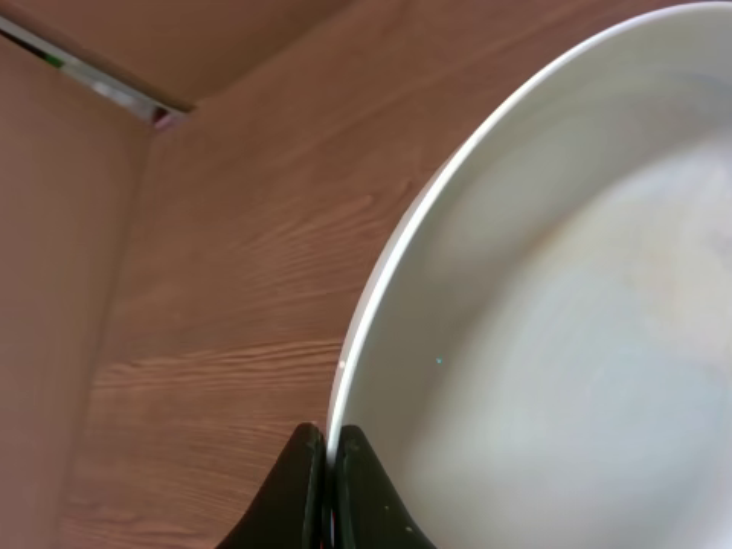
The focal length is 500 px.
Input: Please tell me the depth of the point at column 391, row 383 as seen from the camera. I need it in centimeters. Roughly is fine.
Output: 10 cm
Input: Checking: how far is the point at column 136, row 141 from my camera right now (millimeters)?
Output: 764 mm
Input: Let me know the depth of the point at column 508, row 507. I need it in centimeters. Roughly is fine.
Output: 12 cm
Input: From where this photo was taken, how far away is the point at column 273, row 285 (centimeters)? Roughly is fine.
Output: 47 cm
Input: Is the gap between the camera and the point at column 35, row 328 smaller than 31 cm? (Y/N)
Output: N
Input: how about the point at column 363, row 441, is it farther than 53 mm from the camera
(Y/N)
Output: Y
